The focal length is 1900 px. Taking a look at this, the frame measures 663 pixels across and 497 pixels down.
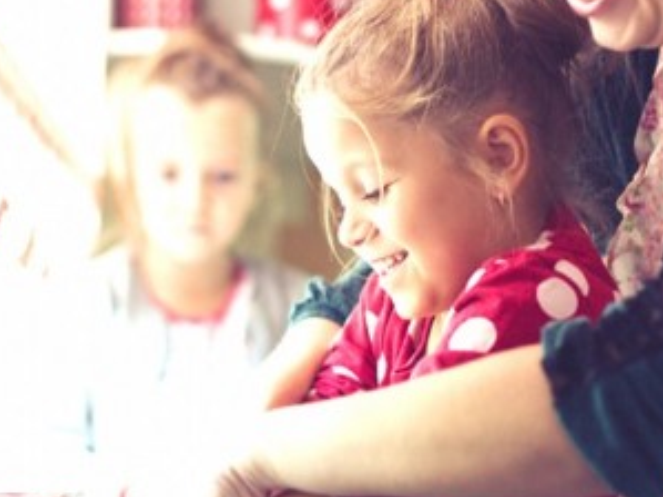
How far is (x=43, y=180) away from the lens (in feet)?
6.98

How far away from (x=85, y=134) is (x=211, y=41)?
48 centimetres

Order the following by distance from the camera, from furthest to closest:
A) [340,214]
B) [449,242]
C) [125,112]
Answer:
[125,112]
[340,214]
[449,242]

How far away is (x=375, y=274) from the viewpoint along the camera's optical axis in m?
1.36

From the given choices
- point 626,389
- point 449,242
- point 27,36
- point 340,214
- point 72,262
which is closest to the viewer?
point 626,389

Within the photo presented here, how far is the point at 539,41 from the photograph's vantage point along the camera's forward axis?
4.16 feet

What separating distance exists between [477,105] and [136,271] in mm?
2341

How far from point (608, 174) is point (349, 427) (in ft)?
1.44

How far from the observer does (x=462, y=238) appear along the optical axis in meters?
1.22

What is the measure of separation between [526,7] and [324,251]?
263 cm

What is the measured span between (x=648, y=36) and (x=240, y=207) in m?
2.54

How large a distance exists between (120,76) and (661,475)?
109 inches

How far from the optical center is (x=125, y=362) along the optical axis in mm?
3432

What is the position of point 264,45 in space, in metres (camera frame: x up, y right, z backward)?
(0.38, -0.12, -3.56)

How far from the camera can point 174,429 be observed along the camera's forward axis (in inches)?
124

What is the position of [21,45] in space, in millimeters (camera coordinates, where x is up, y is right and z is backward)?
(221, -338, -2089)

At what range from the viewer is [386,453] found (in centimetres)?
89

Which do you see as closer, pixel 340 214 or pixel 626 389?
pixel 626 389

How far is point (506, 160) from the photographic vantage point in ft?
4.04

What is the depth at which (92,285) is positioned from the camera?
350 centimetres

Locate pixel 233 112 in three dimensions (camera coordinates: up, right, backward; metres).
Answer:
(0.25, -0.18, -3.47)

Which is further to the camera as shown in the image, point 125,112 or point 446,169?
point 125,112

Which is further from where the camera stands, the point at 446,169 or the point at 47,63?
the point at 47,63
